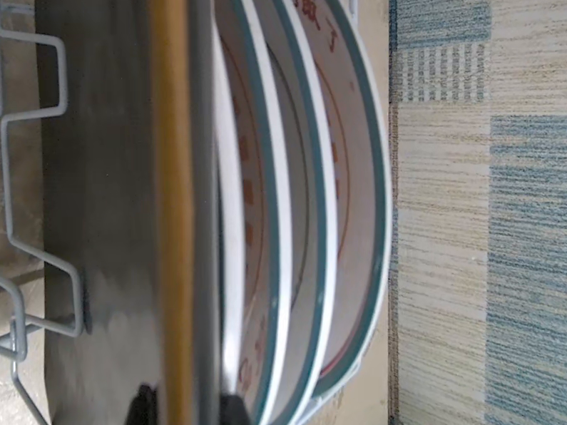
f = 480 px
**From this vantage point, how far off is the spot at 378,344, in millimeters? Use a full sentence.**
The distance from the camera to the spot at 378,344 is 668 mm.

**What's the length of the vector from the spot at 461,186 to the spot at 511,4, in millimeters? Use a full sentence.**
Measured point to point, the spot at 461,186 and the spot at 511,4 are 210 mm apart.

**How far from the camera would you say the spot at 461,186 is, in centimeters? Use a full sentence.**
From the lens, the spot at 461,186 is about 66.2 cm away.

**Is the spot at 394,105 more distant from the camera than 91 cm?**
No.

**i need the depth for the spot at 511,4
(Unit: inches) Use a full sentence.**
Seen from the camera, the spot at 511,4 lies at a depth of 23.1 in.

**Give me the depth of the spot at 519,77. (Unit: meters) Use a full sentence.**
In this image, the depth of the spot at 519,77 is roughly 0.600 m.

